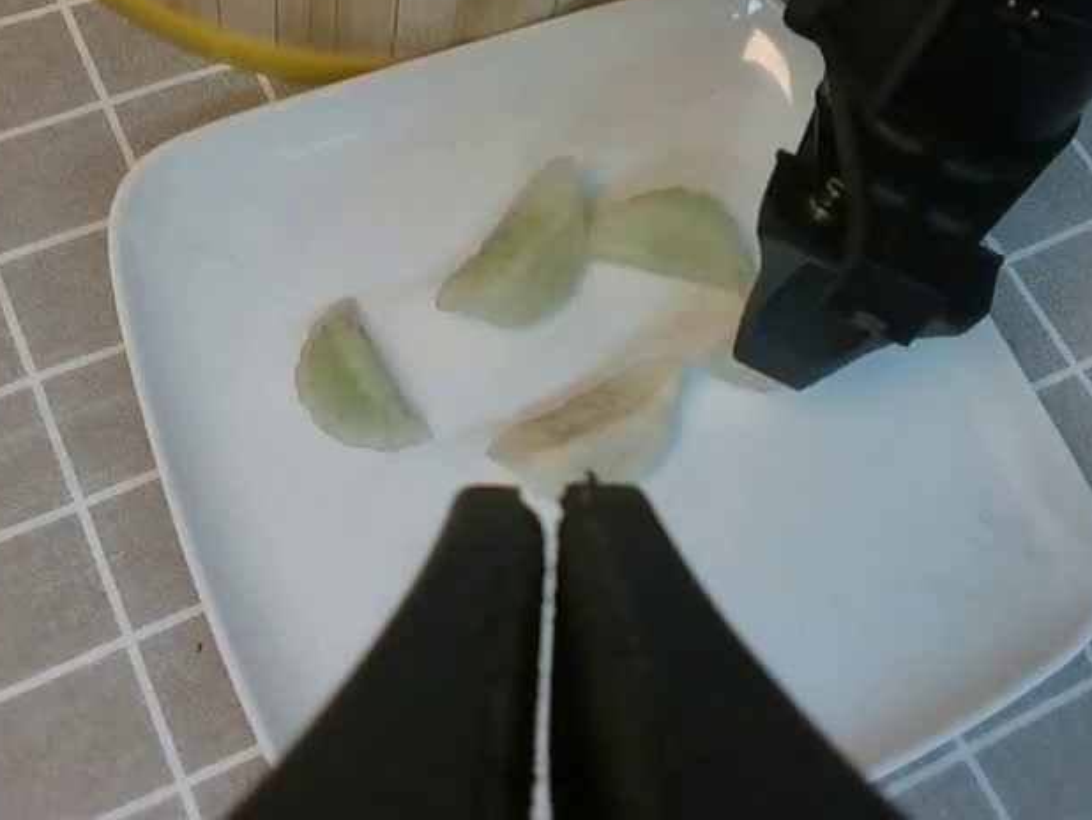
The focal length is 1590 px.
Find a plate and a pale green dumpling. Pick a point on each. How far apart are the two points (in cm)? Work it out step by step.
Plate: at (877, 508), depth ≈ 45.3 cm
Pale green dumpling: at (350, 398), depth ≈ 43.5 cm
Gap in the image plane ≈ 15.1 cm
Depth gap = 45.3 - 43.5 = 1.8 cm
Total distance = √(gap in the image plane² + depth gap²) = √(15.1² + 1.8²) = 15.2 cm
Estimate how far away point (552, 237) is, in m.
0.461
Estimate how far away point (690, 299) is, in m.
0.475
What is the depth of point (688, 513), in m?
0.445
